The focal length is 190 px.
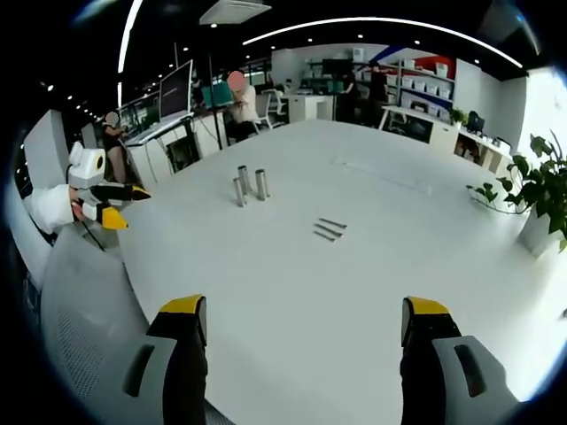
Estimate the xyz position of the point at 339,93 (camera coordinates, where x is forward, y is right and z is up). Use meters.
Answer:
(3.212, 0.936, 2.560)

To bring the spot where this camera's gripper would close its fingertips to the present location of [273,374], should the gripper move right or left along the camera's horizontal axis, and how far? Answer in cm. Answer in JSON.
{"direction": "left", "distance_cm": 2.7}

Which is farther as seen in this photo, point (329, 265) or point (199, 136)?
point (199, 136)

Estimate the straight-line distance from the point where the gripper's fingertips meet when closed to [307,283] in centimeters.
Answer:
11.8

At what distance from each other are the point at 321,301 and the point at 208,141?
7.165ft

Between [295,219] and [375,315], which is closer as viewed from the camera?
[375,315]

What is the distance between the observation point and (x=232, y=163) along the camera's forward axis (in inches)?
22.22

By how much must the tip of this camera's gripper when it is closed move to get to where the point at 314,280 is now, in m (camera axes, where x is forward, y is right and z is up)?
(0.118, 0.024, -0.024)

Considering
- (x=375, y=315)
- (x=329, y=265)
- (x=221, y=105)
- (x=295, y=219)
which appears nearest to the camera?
(x=375, y=315)

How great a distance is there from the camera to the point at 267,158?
1.876 ft

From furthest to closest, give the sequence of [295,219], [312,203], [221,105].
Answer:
[221,105], [312,203], [295,219]

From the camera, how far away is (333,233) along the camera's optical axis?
0.311 m

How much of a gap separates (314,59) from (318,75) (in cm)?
54.8

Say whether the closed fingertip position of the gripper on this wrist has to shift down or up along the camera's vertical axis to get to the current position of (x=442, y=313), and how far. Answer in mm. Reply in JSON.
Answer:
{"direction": "up", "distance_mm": 21}

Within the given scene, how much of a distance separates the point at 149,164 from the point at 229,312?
1.937m

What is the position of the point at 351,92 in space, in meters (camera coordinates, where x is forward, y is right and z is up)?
(3.360, 1.251, 2.747)

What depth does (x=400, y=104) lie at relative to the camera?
358.9 centimetres

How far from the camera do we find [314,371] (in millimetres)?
150

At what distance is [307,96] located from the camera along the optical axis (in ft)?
9.953

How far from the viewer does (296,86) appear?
4.519 m

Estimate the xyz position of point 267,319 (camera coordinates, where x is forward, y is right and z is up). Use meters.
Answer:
(0.202, -0.033, -0.123)

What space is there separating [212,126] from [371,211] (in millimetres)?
2074

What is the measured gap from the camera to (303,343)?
178 millimetres

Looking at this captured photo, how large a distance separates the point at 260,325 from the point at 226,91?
198.0 cm

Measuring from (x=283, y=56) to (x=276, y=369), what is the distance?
622.6 cm

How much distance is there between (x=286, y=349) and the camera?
0.566 feet

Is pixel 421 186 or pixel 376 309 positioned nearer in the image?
pixel 376 309
